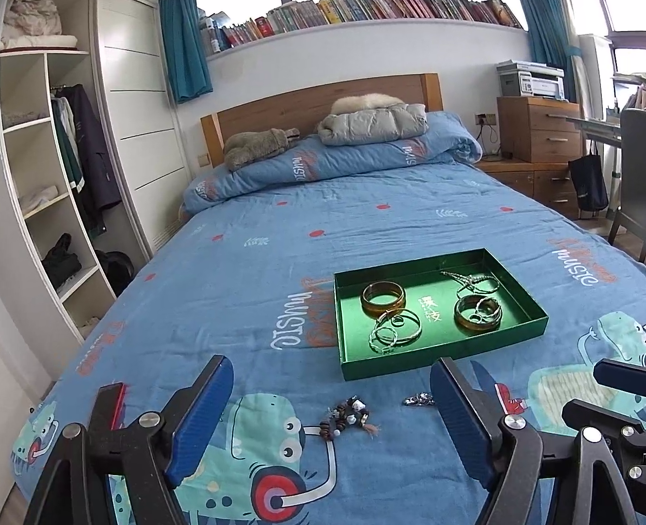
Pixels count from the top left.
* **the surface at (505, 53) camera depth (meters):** 1.42
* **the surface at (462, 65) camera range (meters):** 1.52
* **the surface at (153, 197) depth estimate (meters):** 1.50
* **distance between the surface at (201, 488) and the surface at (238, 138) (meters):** 1.57
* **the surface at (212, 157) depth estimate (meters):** 1.84
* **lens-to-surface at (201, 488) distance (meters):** 0.25
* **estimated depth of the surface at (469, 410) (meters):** 0.08
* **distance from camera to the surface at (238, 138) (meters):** 1.48
